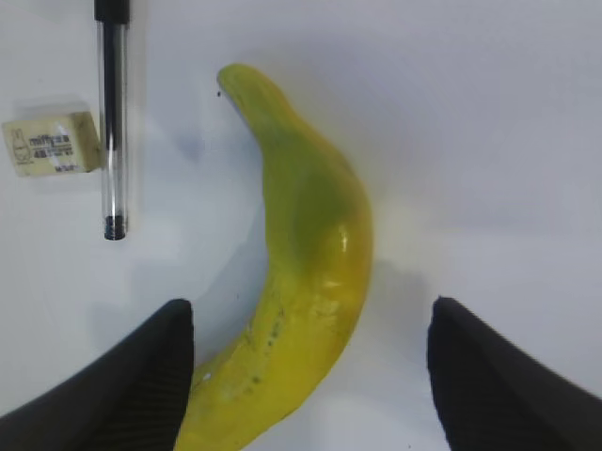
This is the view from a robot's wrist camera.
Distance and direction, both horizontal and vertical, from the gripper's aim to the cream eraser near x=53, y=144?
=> 3.8 inches left and 1.3 inches up
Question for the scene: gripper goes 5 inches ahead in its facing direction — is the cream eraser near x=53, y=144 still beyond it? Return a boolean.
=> false
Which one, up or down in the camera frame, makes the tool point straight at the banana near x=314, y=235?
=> up
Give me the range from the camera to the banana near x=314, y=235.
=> about 5.4 inches
